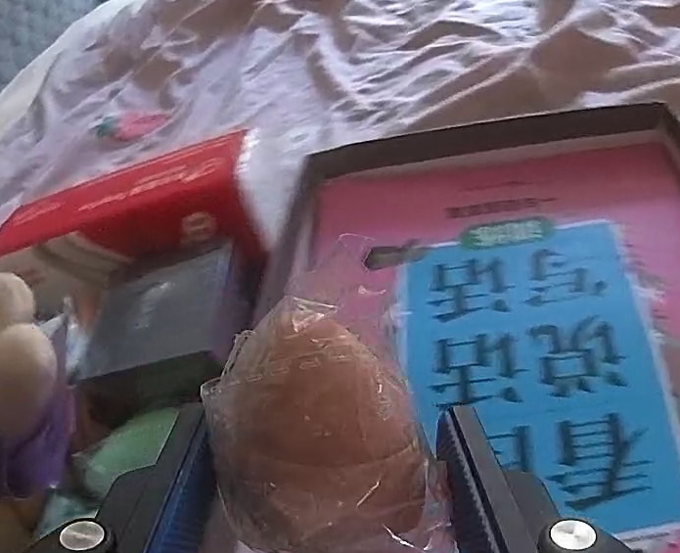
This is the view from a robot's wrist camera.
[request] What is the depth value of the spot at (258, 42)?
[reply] about 612 millimetres
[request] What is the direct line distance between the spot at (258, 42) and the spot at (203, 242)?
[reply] about 395 millimetres
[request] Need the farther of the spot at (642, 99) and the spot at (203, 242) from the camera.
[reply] the spot at (642, 99)
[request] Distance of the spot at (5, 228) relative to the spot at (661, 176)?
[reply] about 395 millimetres
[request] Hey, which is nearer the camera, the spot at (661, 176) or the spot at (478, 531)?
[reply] the spot at (478, 531)
